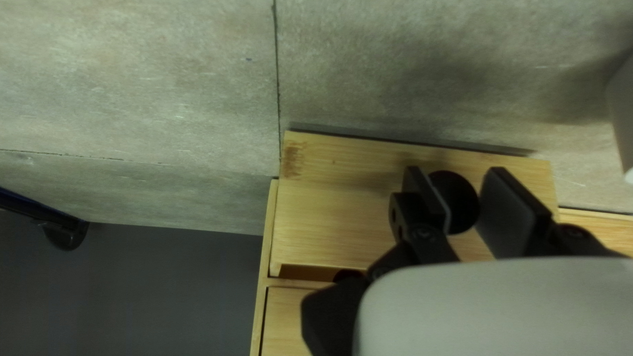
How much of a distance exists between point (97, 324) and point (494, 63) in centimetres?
63.5

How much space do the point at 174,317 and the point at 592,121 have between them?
57.5 cm

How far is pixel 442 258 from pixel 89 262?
0.617 metres

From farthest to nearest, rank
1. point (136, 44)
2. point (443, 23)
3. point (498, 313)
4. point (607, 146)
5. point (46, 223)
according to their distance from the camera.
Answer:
point (46, 223) > point (607, 146) > point (136, 44) > point (443, 23) > point (498, 313)

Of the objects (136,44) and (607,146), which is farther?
(607,146)

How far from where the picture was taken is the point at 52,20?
0.439 ft

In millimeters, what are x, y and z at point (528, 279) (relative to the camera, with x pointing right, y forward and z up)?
(46, 76, -22)

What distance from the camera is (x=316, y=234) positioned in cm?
17.3

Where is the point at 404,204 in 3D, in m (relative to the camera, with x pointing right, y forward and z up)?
(0.034, 0.138, -0.010)

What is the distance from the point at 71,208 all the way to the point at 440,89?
0.494 m

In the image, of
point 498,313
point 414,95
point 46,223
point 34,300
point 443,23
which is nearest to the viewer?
point 498,313

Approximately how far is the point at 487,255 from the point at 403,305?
5.25 inches

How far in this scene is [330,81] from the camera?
15.9 centimetres

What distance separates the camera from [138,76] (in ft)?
0.541

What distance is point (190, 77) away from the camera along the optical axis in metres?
0.163

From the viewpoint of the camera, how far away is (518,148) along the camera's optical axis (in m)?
0.210

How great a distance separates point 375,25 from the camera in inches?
4.92

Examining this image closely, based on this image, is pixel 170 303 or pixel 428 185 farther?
pixel 170 303

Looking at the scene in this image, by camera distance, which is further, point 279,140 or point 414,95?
point 279,140

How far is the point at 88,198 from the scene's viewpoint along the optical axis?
0.406 m

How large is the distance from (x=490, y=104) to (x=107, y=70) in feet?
0.591

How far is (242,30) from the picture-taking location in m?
0.131

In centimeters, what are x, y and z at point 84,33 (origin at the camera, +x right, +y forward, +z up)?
(-9.2, 13.9, 5.8)
